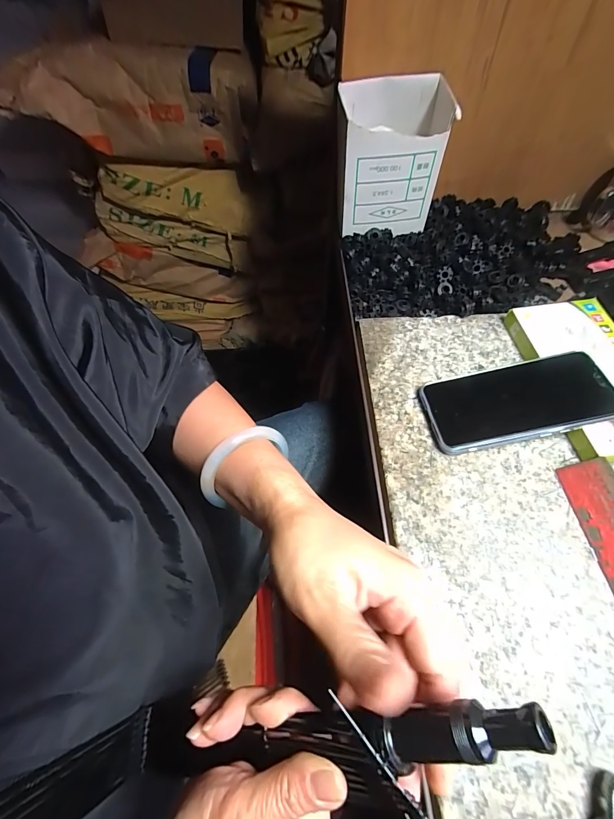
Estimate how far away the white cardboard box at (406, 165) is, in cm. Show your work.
Edges: (399, 75), (399, 235)
True size ≈ 20.1 cm
Size in pixels = 235 - 75 = 160 px
Focal length ≈ 350 px
Distance = focal length * true size / size in pixels = 350 * 20.1 / 160 = 44.0 cm
